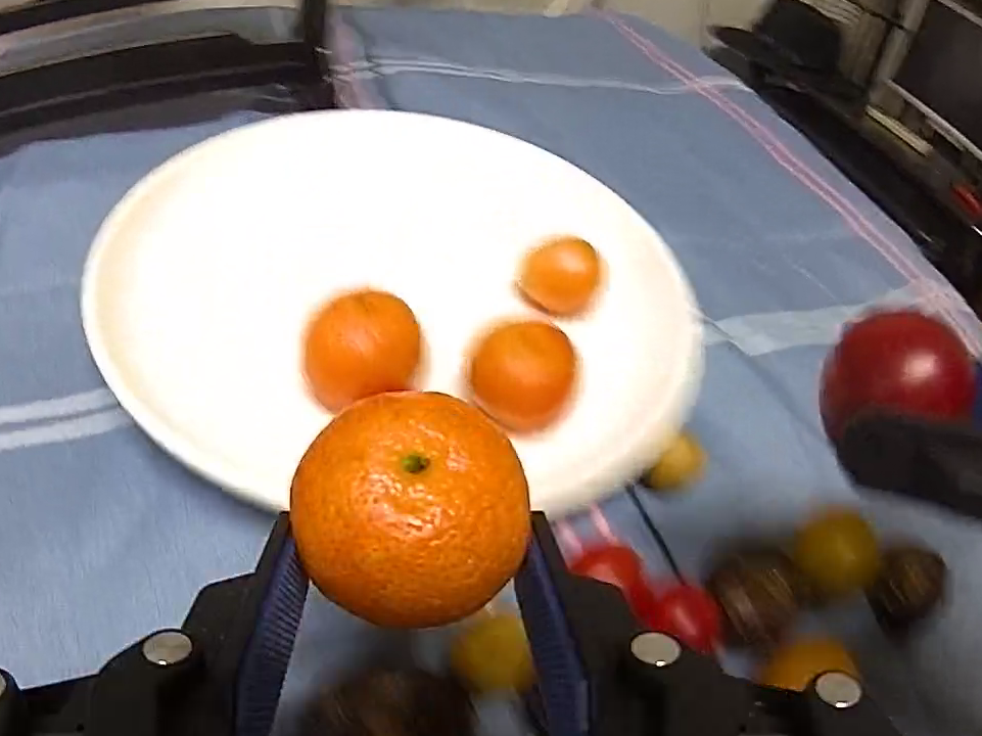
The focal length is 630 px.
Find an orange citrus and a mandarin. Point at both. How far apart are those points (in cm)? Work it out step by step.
Orange citrus: at (522, 364), depth ~ 21.2 cm
Mandarin: at (409, 503), depth ~ 9.6 cm
Gap in the image plane ~ 4.5 cm
Depth gap = 21.2 - 9.6 = 11.6 cm
Total distance = sqrt(gap in the image plane**2 + depth gap**2) = sqrt(4.5**2 + 11.6**2) = 12.4 cm
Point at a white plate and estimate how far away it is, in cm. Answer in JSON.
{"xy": [211, 267], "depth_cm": 27.5}
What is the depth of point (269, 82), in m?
0.374
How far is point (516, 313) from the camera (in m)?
0.280
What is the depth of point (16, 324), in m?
0.251
